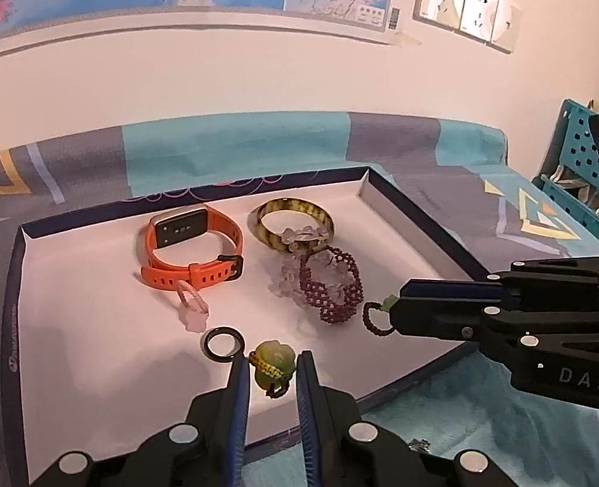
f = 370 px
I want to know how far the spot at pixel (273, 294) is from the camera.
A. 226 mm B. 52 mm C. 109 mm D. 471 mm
A.
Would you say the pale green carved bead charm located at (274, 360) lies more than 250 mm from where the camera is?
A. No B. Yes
A.
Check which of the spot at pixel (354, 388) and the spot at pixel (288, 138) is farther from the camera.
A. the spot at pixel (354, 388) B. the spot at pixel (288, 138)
B.
